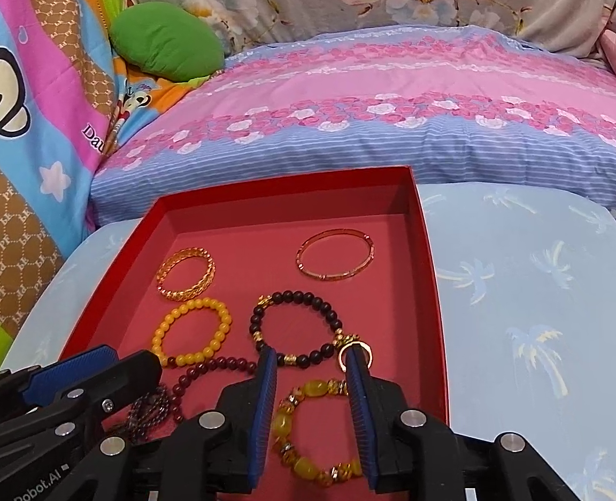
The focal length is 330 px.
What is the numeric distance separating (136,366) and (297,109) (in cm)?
41.7

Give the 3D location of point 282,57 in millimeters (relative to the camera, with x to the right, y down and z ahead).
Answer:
(-69, -525, 791)

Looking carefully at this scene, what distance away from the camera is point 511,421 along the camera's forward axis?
139 mm

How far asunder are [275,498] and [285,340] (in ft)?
0.339

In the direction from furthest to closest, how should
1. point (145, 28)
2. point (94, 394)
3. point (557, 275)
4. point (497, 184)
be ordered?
point (145, 28) → point (497, 184) → point (557, 275) → point (94, 394)

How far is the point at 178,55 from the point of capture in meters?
0.706

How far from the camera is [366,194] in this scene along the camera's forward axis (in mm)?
277

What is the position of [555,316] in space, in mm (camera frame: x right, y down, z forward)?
(169, 41, 177)

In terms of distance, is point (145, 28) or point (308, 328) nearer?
point (308, 328)

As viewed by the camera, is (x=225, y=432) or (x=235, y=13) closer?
(x=225, y=432)

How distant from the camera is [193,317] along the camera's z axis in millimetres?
245

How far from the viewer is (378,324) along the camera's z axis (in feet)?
0.683

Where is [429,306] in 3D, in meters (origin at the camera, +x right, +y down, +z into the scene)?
(0.067, 0.030, 0.172)

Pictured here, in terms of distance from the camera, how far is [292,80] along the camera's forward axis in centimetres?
57.9

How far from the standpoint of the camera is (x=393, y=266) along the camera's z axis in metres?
0.243

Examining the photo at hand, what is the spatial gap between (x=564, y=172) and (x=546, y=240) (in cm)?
13.7

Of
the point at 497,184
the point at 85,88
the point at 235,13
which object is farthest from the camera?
the point at 235,13

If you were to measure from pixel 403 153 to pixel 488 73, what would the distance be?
0.381 meters

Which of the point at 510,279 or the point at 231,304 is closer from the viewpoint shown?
the point at 510,279

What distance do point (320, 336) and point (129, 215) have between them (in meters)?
0.382

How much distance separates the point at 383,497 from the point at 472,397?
0.074 meters

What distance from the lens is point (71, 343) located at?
188 mm

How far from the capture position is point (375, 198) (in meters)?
0.279
